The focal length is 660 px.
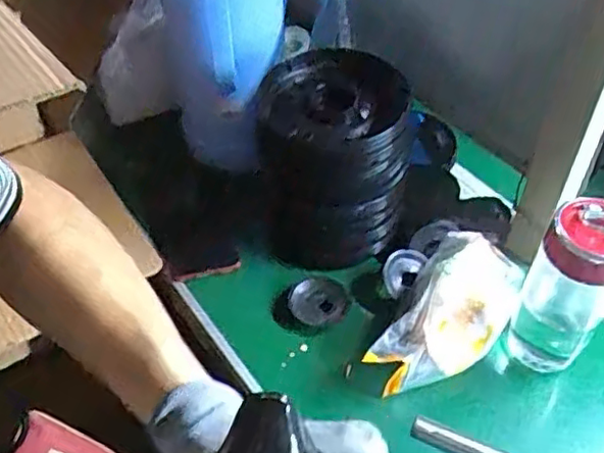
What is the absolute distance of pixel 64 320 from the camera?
0.385 meters

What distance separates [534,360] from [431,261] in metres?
0.137

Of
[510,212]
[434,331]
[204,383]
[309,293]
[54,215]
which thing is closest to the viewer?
[204,383]

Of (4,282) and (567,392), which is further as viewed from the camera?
(567,392)

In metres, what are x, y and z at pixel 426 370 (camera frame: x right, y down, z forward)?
(0.109, 0.126, 0.581)

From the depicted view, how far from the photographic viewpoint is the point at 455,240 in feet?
2.245

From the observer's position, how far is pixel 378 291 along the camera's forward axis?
0.678 m

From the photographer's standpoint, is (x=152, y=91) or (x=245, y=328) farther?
(x=152, y=91)

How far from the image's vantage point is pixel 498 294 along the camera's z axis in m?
0.657

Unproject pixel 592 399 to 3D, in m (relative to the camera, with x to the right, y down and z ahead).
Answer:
(0.266, 0.159, 0.612)

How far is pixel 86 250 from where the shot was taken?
1.257ft

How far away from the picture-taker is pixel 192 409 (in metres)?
0.336

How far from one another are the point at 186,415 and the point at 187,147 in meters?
0.528

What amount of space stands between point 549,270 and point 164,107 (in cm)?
47.7

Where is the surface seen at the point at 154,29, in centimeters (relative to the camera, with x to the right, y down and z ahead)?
(-16.3, -21.8, 73.0)

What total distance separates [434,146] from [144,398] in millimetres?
554

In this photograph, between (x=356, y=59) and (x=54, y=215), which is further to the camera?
(x=356, y=59)

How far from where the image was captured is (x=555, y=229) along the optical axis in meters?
0.538

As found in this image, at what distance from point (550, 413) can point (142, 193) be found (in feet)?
1.858

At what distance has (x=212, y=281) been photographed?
2.325 ft

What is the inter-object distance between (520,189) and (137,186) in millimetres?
487

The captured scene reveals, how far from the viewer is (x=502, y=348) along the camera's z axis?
0.667 metres

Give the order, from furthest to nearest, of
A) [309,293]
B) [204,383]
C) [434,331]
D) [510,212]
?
[510,212] > [309,293] > [434,331] > [204,383]
